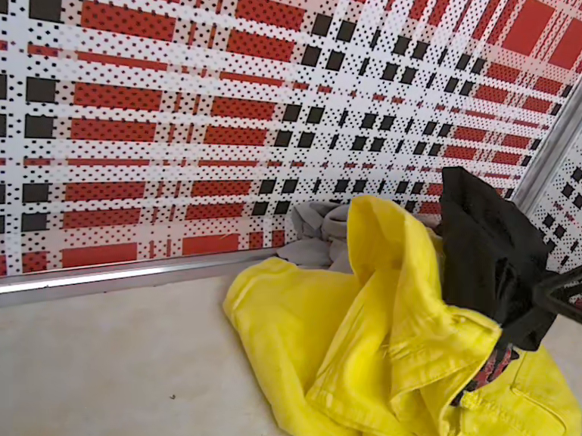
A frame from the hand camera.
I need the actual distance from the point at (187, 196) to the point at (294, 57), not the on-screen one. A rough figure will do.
Best guess: 19 cm.
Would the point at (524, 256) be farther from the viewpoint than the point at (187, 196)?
No
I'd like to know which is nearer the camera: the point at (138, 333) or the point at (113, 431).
The point at (113, 431) is closer.
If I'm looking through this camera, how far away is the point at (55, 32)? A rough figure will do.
The point at (55, 32) sits about 48 cm away.
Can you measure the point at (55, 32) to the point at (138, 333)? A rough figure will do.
I get 25 cm.
